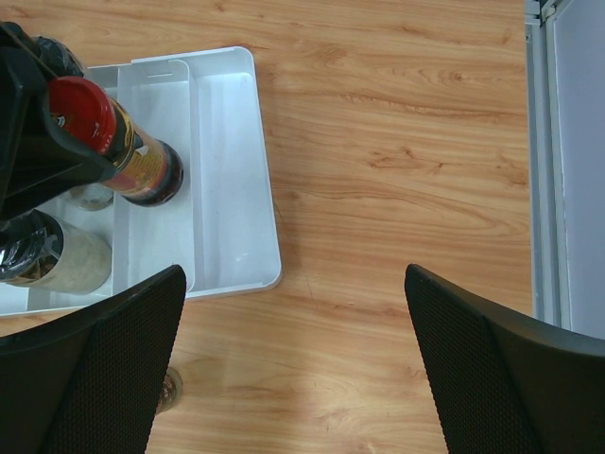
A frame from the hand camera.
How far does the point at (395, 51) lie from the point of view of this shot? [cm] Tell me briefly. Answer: Depth: 45.9 centimeters.
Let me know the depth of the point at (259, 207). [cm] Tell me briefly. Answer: Somewhere near 40.2 centimeters.
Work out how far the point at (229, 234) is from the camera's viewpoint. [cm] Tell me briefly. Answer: I'd say 39.4 centimeters.
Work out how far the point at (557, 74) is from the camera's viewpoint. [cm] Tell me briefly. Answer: Depth: 48.6 centimeters.
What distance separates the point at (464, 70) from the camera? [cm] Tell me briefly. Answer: Depth: 45.2 centimeters.
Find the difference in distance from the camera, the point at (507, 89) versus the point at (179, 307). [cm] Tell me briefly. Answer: Approximately 30.3 centimeters.
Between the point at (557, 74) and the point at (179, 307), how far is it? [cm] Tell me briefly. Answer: Best guess: 57.4 centimeters.
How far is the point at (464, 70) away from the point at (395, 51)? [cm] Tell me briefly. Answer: Estimated: 8.9 centimeters.
